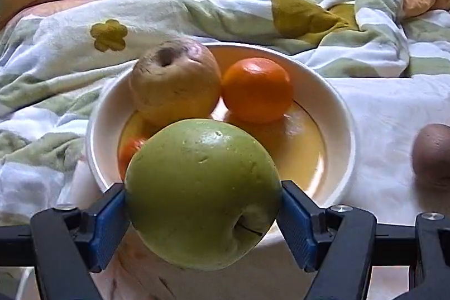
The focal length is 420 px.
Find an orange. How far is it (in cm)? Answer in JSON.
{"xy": [258, 90], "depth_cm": 30.9}
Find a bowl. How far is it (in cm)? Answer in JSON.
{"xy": [314, 93], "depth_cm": 33.2}
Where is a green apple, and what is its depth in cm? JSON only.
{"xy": [202, 184], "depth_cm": 11.8}
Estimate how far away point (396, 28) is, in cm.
69.4
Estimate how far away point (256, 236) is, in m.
0.125
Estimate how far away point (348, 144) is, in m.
0.283
